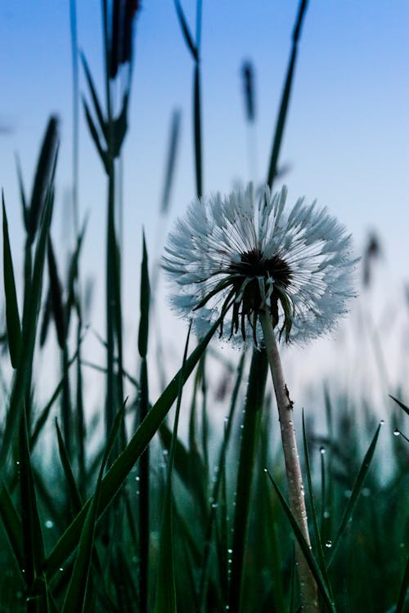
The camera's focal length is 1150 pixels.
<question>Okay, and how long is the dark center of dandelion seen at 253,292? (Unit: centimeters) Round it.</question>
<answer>2 cm</answer>
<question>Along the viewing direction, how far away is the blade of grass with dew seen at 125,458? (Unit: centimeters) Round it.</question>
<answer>25 cm</answer>
